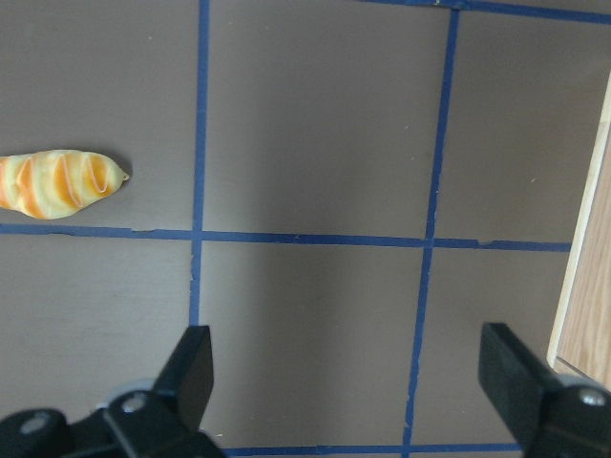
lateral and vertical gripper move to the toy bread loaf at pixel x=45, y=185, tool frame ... 0.254 m to the left, then 0.026 m up
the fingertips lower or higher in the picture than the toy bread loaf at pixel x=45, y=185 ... lower
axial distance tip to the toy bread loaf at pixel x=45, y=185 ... 0.239 m
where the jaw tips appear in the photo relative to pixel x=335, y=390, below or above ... above
